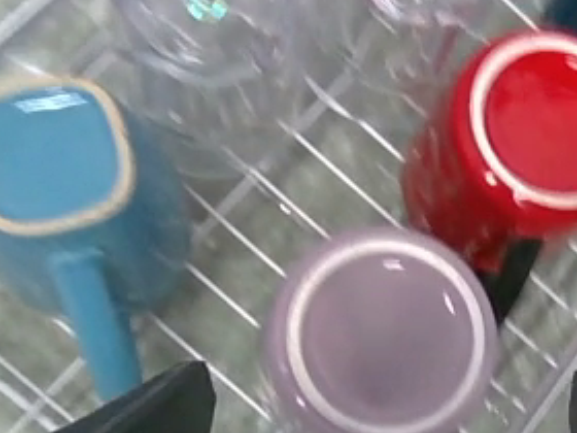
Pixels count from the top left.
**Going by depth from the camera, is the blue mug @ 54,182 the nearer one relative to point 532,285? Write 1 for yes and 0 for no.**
1

